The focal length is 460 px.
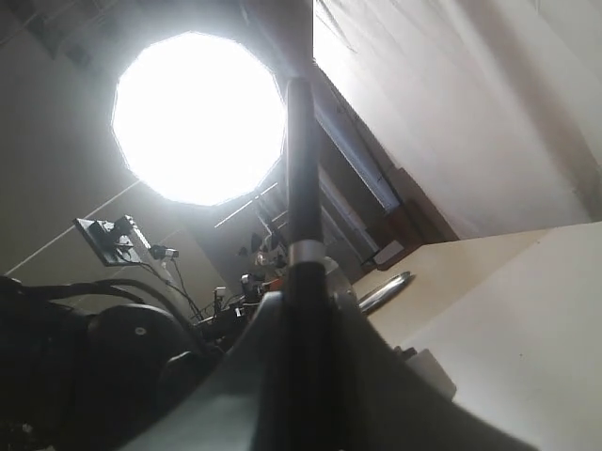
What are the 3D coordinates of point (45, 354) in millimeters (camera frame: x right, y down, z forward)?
(-122, 72, 224)

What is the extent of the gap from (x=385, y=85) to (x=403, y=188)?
83.5 cm

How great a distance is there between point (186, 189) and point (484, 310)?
6.609 ft

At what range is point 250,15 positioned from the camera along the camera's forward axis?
3.156m

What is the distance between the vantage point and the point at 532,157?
0.994 metres

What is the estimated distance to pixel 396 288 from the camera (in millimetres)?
1339

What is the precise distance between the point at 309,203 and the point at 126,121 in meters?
2.368

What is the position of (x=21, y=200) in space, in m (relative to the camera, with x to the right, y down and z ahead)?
(-1.715, -0.029, 2.875)

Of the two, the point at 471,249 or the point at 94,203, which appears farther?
the point at 94,203

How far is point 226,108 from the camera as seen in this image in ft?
7.886

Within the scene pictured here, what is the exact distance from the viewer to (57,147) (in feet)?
9.667

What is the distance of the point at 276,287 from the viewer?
180.6 cm

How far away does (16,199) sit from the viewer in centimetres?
287.3

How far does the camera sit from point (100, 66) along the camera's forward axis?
305.9 centimetres

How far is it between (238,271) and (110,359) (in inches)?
122.98

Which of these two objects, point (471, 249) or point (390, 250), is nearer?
point (471, 249)

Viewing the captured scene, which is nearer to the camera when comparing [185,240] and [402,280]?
[402,280]

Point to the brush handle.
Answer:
(299, 159)
